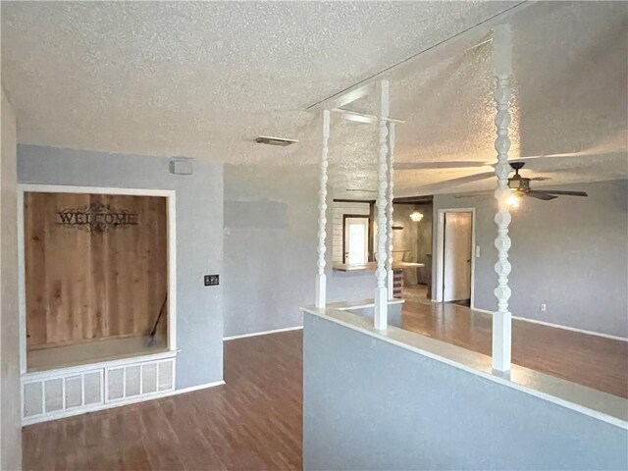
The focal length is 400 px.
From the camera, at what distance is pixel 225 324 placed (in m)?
5.84

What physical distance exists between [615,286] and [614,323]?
524 mm

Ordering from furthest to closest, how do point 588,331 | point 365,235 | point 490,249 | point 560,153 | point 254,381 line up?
point 365,235
point 490,249
point 588,331
point 254,381
point 560,153

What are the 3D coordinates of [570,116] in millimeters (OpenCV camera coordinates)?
(1584, -736, 2471)

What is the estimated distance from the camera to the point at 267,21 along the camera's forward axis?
131cm

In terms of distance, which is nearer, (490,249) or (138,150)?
(138,150)

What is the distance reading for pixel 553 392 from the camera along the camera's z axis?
1189mm

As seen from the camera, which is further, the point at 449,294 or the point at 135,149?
the point at 449,294

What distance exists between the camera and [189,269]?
397cm

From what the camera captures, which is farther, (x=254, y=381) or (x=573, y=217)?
(x=573, y=217)

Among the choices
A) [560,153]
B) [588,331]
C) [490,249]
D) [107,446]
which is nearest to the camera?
[107,446]

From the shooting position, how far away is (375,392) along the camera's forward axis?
195 centimetres

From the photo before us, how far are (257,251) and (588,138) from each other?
4.33 m

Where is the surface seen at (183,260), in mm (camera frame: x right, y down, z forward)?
(-1286, 246, 3932)

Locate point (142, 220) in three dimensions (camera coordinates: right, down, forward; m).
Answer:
(-1.99, -0.18, 4.64)

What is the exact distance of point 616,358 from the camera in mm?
4766

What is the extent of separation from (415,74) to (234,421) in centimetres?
304

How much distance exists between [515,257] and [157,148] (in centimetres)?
568

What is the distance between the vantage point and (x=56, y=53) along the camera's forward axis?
5.05 ft

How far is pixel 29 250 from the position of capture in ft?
13.3

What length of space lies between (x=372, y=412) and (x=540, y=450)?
88 centimetres

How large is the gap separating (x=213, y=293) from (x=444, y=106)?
9.43ft

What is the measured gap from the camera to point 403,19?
1312 millimetres
